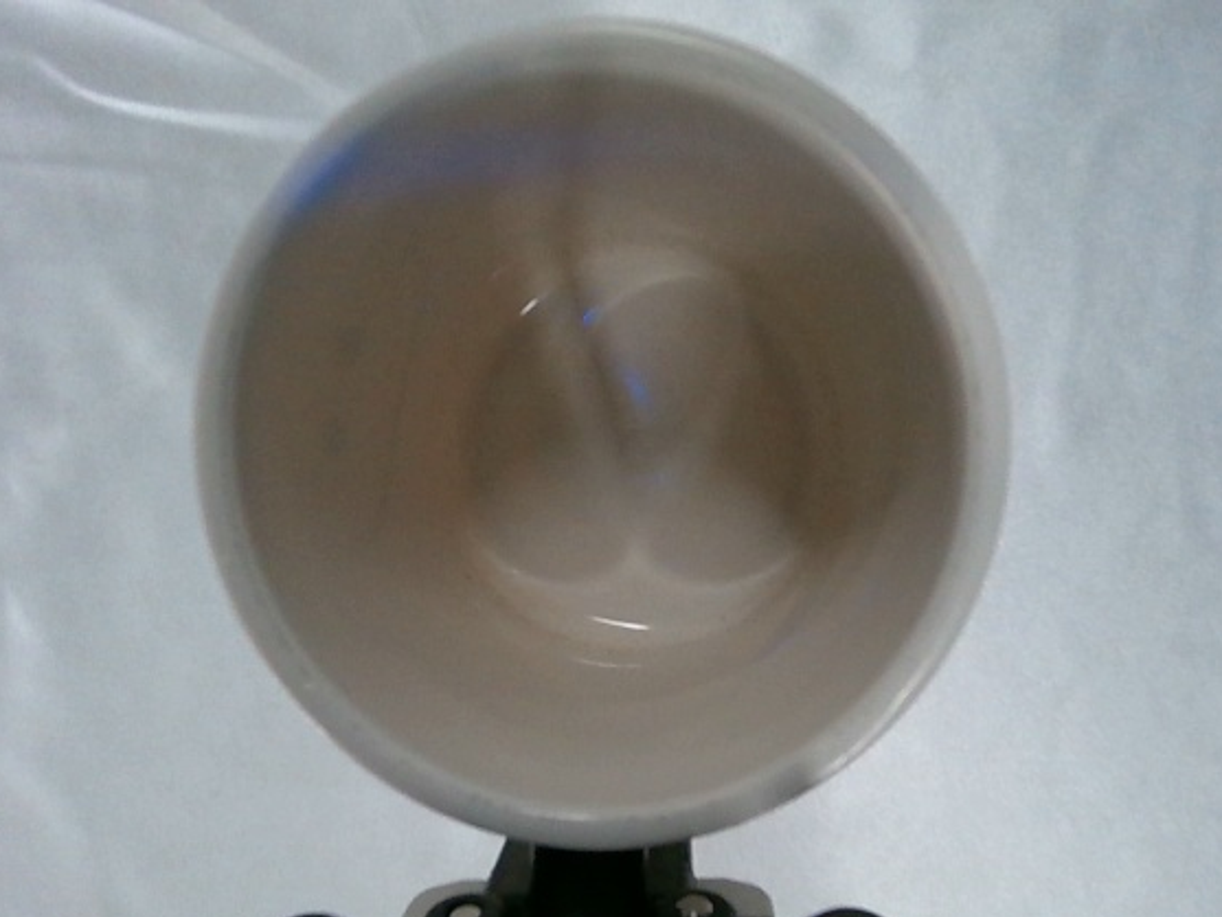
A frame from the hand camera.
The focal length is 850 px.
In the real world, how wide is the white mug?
0.103 m
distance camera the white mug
0.183 m
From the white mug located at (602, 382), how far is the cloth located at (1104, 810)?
0.223 m
